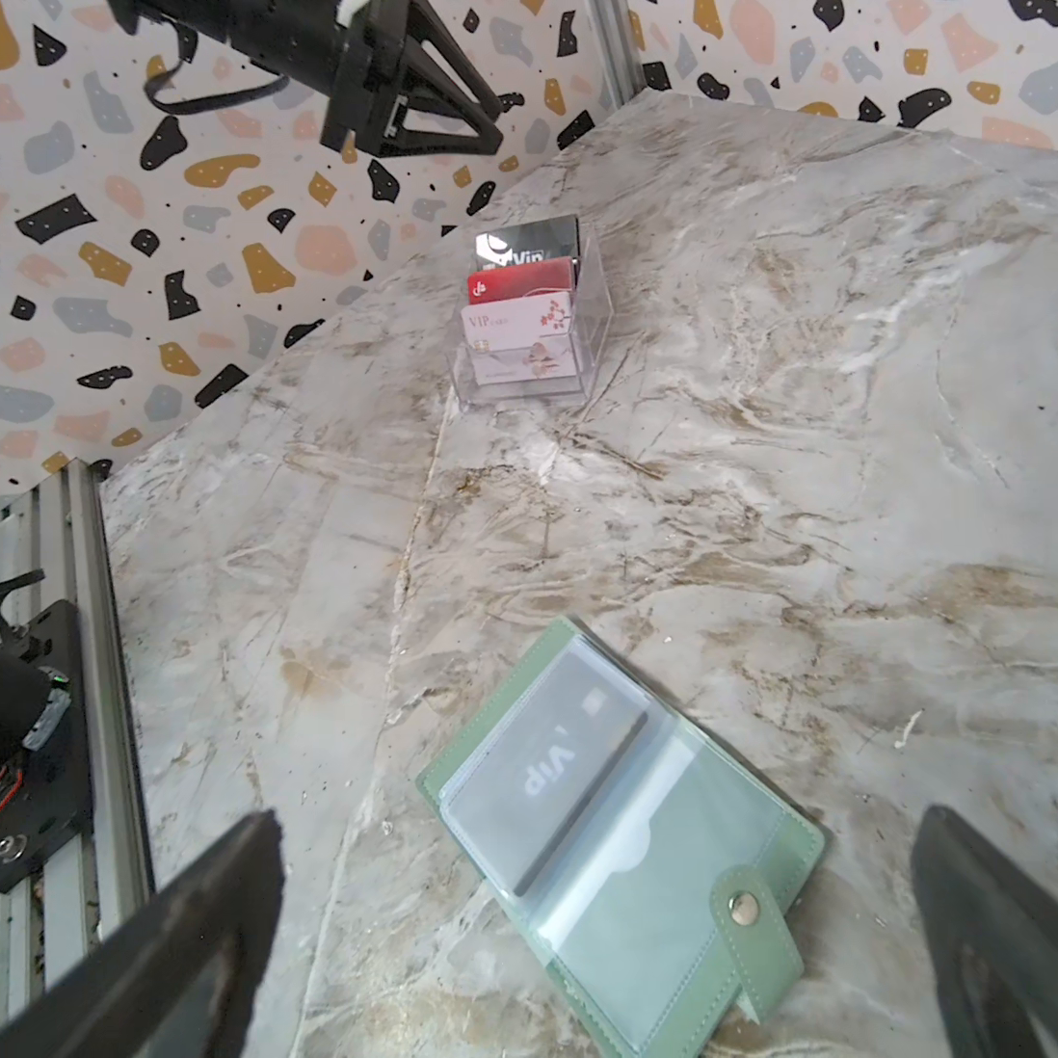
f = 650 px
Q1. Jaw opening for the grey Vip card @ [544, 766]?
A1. around 5 cm

